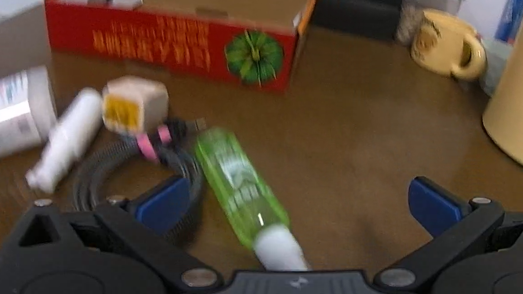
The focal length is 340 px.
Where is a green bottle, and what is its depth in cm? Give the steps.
Position in the image: (238, 180)
Opposite edges: (226, 216), (272, 192)
Span in pixels = sqrt((272 - 226)**2 + (216 - 192)**2) = 52 px
Real span ~ 3.0 cm
Depth = focal length * real span / span in pixels = 340 * 3.0 / 52 = 19.6 cm
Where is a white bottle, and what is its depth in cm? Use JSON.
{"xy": [68, 135], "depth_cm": 19.9}
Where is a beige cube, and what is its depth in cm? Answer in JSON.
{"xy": [136, 105], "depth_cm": 22.7}
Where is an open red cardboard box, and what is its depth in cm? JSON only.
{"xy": [172, 44], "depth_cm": 32.9}
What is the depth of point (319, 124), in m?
0.316
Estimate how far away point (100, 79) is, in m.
0.314
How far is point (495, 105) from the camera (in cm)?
34.7
